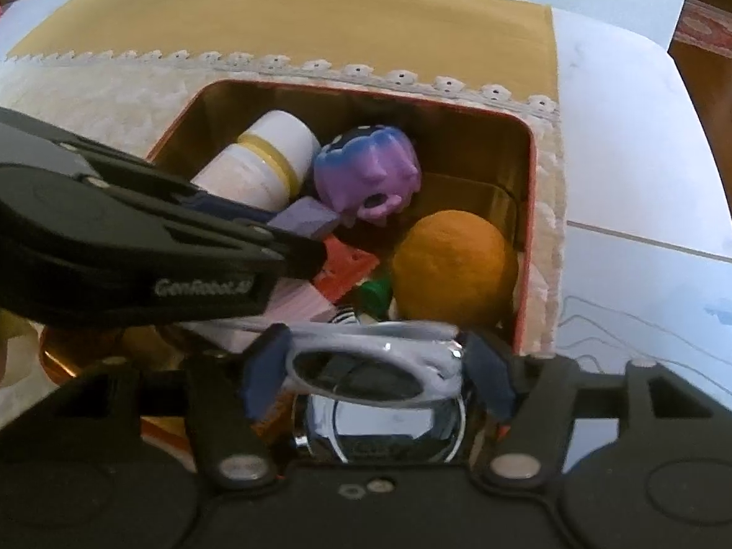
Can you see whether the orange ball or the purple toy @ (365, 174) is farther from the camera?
purple toy
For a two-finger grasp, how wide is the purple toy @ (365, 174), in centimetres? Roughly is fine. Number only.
5
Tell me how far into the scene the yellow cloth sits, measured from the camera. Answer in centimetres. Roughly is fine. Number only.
36
